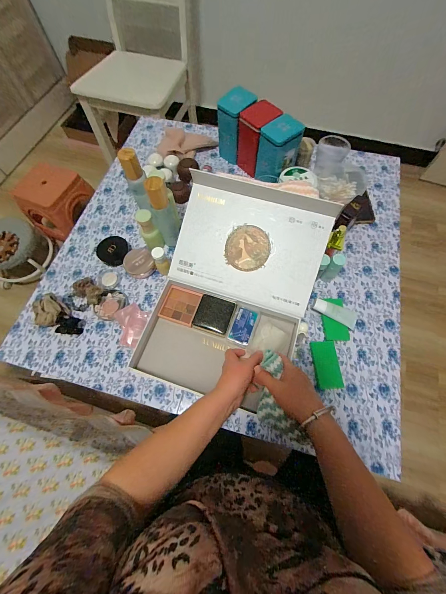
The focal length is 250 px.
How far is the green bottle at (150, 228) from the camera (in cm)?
54.4
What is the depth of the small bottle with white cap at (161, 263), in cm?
53.4
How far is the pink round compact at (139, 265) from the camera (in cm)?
56.9
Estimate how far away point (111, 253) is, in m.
0.576
